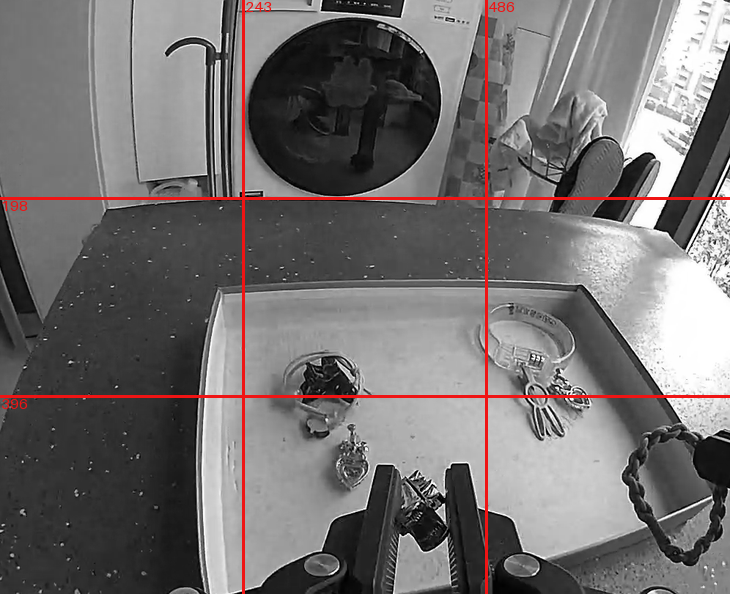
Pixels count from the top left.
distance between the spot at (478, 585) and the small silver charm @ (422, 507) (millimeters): 52
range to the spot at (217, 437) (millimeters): 238
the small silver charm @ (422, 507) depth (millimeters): 115
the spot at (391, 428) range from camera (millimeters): 258
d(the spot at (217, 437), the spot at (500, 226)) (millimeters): 383
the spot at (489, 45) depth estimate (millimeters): 1116
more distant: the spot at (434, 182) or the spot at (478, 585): spot at (434, 182)
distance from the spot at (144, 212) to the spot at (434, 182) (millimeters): 1015
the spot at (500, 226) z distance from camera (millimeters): 495
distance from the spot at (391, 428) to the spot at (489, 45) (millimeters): 1217
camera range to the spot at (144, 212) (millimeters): 453
